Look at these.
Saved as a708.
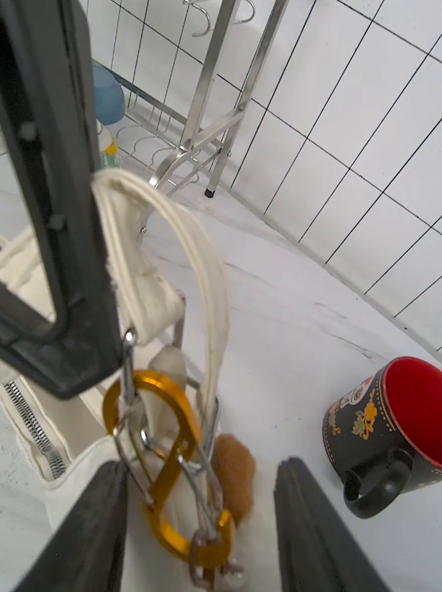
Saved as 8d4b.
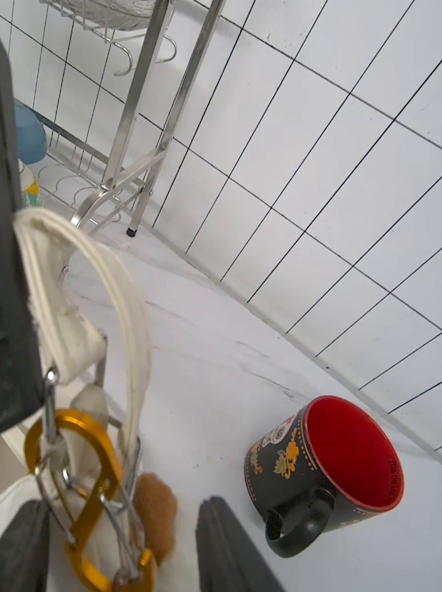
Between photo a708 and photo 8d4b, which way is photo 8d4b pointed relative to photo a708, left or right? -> right
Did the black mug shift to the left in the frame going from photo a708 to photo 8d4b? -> yes
